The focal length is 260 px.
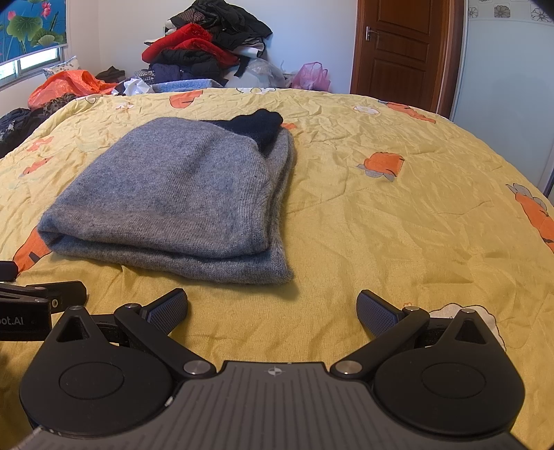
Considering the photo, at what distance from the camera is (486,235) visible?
0.190m

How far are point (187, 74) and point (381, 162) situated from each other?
1610 mm

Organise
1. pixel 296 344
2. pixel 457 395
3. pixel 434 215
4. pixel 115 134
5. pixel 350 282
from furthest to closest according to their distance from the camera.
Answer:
1. pixel 115 134
2. pixel 434 215
3. pixel 350 282
4. pixel 296 344
5. pixel 457 395

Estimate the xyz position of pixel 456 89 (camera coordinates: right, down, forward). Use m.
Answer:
(0.964, -0.753, 0.949)

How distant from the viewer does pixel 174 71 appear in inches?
53.72

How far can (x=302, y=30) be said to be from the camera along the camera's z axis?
1751 millimetres

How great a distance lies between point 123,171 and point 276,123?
18.3cm

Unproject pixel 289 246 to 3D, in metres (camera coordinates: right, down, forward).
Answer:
(0.011, 0.010, 0.183)

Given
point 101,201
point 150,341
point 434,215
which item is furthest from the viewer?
point 434,215

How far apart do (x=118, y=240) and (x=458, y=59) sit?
1.563m

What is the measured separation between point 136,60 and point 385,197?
2914 millimetres

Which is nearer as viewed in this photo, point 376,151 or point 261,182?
point 261,182

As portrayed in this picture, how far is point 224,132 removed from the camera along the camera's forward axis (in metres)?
0.259

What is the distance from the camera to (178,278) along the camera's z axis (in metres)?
0.156

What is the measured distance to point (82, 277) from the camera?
151mm

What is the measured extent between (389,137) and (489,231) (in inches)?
9.62

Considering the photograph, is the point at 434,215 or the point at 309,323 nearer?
the point at 309,323

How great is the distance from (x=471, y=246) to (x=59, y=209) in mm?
348

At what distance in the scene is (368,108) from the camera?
0.541m

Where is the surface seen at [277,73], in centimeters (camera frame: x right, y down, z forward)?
(3.0, -119.4, 168.4)

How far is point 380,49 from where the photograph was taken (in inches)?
68.14

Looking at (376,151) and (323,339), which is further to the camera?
(376,151)

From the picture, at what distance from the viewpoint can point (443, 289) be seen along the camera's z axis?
14.5 cm
